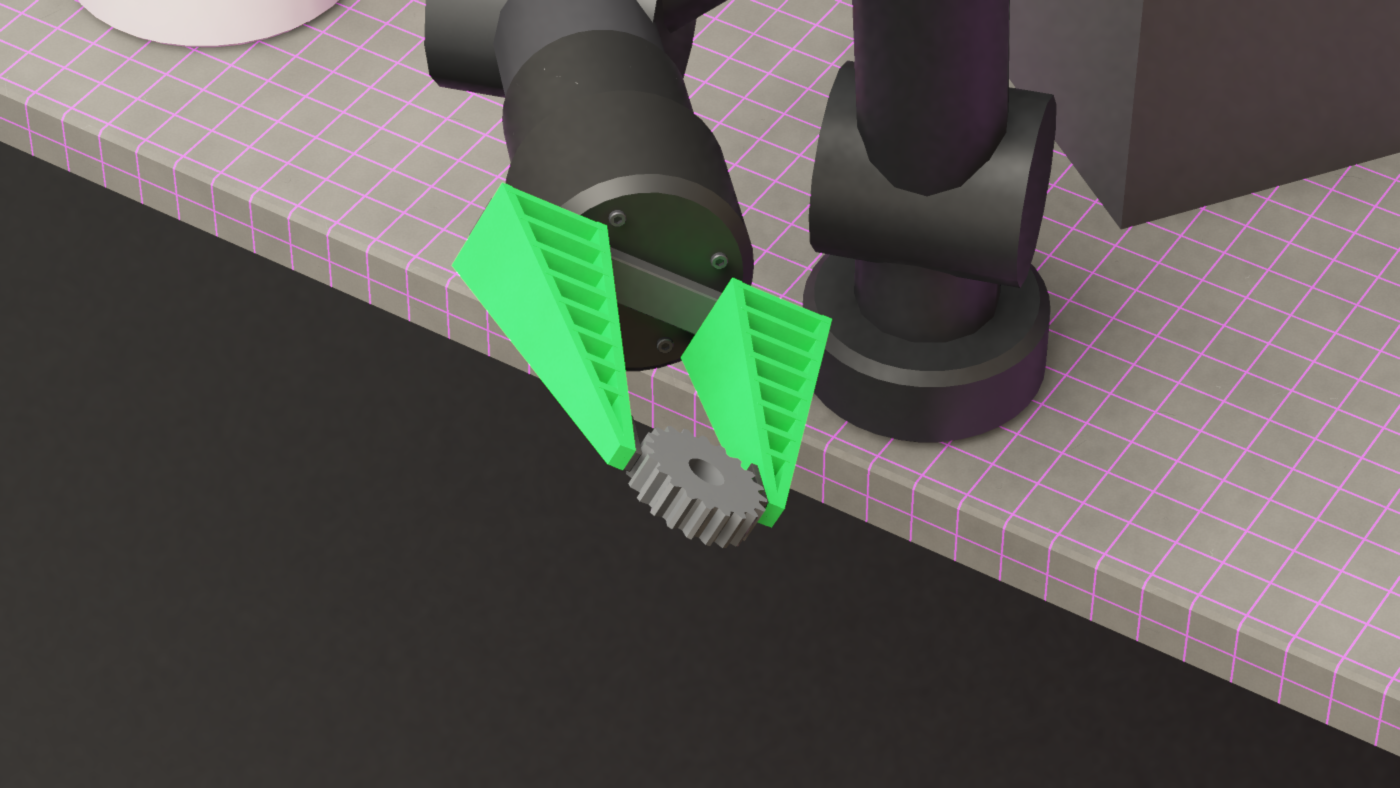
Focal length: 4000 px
Query: Need depth of point x=477, y=99 from the camera. Round it. Reply in plain English.
Result: Along the camera's viewing axis, point x=477, y=99 is 1.6 meters out.
Query: Need depth of point x=144, y=694 from the camera. Round it. Reply in plain English.
Result: Along the camera's viewing axis, point x=144, y=694 is 2.5 meters out.
Query: Need depth of the gear at pixel x=697, y=487 from the camera. Round it. Reply in plain English.
Result: Along the camera's viewing axis, the gear at pixel x=697, y=487 is 1.1 meters out.
Query: Need depth of point x=505, y=356 from the camera. Round it. Reply in plain English.
Result: Along the camera's viewing axis, point x=505, y=356 is 1.5 meters out.
Query: Need depth of point x=697, y=409 from the camera. Round it. Reply in plain English.
Result: Along the camera's viewing axis, point x=697, y=409 is 1.5 meters out.
Query: Need depth of point x=1226, y=196 from the camera. Round it. Reply in plain English.
Result: Along the camera's viewing axis, point x=1226, y=196 is 1.5 meters out.
Query: the depth at point x=666, y=378? Round it. Reply in plain English.
Result: In this image, the depth of point x=666, y=378 is roughly 1.5 meters.
Query: Distance of point x=1298, y=628 from the lens? Round it. Reply in plain English.
Result: The scene depth at point x=1298, y=628 is 1.4 meters.
